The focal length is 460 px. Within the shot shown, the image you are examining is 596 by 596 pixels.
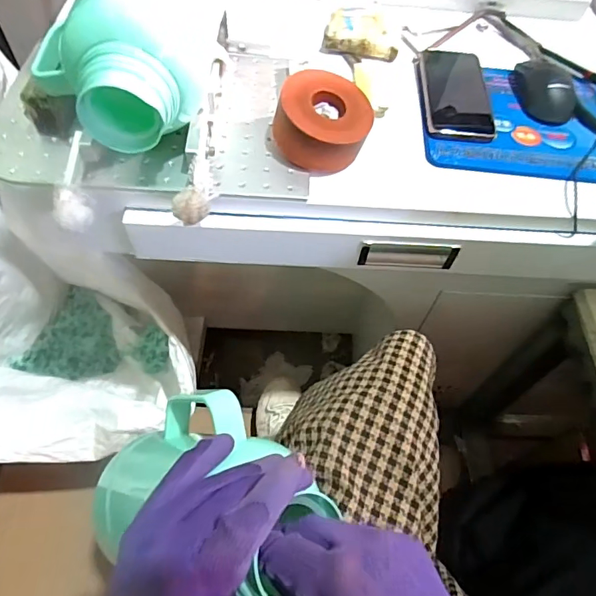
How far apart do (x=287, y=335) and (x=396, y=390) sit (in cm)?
76.1

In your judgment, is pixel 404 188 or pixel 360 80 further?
pixel 360 80

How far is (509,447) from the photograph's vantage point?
39.82 inches

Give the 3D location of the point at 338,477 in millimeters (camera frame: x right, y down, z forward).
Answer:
(34, 153, 392)

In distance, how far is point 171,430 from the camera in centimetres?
41.7

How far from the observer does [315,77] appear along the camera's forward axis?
1.574 feet

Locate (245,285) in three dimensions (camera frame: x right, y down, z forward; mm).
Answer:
(-124, -31, 1103)

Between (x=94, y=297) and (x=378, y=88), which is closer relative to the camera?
(x=378, y=88)

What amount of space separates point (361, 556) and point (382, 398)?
206 mm

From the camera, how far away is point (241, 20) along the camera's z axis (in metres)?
0.636

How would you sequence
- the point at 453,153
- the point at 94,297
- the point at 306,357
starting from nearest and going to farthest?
the point at 453,153, the point at 94,297, the point at 306,357

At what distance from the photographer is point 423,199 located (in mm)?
495

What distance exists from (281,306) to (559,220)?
713mm

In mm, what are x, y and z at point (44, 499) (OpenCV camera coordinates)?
(-443, 353, 814)

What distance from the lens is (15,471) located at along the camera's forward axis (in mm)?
829

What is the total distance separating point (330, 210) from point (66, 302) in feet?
2.457

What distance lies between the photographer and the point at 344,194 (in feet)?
1.596

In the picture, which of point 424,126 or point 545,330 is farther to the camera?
point 545,330

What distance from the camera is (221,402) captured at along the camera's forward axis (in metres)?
0.350

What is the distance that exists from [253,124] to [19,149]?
245 mm

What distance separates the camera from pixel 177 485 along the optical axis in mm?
293

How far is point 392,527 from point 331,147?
36.1 centimetres

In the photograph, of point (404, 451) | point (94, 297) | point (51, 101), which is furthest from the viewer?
point (94, 297)
